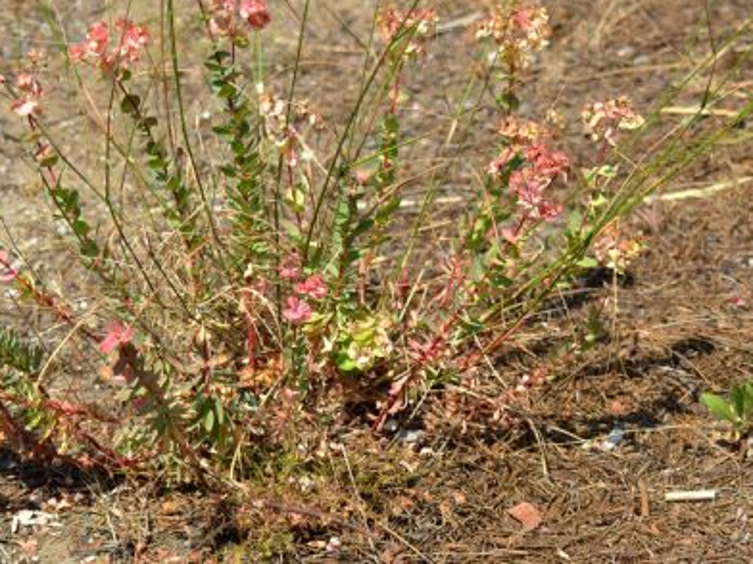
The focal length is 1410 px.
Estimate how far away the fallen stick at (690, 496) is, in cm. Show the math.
Edge pixels: (663, 497), (717, 494)
Actual size ≈ 9.8 cm
Apparent size = √((717 - 663)² + (497 - 494)²) = 54 px
Depth = focal length · actual size / apparent size = 1410 · 9.8 / 54 = 255.9 cm
